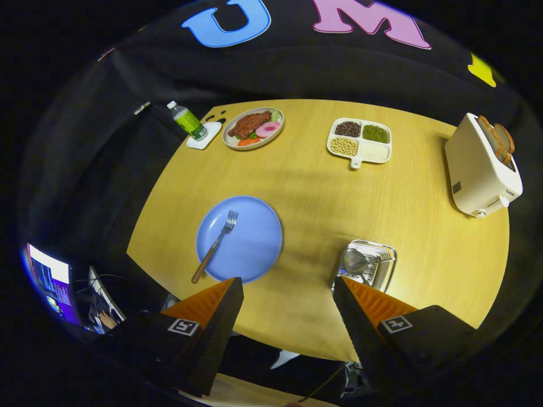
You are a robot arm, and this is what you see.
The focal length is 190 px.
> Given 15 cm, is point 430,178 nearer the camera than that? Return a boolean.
False
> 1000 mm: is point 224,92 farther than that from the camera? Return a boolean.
False
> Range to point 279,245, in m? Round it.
It's about 0.34 m away.
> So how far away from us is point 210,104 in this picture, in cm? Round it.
Approximately 78 cm.
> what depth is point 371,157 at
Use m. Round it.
Roughly 0.36 m.
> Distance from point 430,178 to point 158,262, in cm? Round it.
~75 cm
